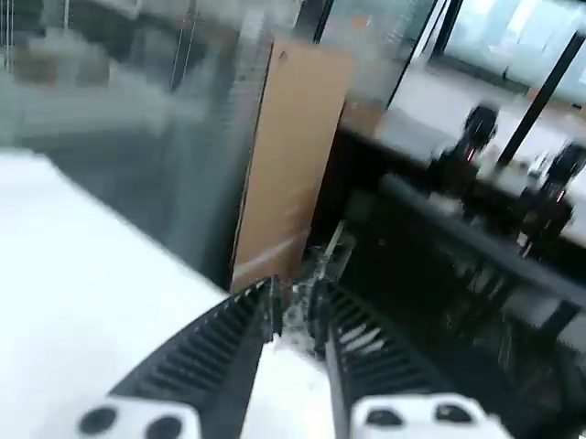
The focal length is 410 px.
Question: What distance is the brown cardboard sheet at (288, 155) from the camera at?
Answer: Approx. 1202 millimeters

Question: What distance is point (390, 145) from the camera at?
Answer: Approx. 1441 millimeters

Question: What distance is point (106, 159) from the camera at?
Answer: Approx. 837 millimeters

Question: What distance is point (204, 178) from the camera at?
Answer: Approx. 1090 millimeters

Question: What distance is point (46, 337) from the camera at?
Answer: Approx. 381 millimeters

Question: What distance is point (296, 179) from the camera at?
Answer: Approx. 1306 millimeters

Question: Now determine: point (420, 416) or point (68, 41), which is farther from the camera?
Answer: Point (68, 41)

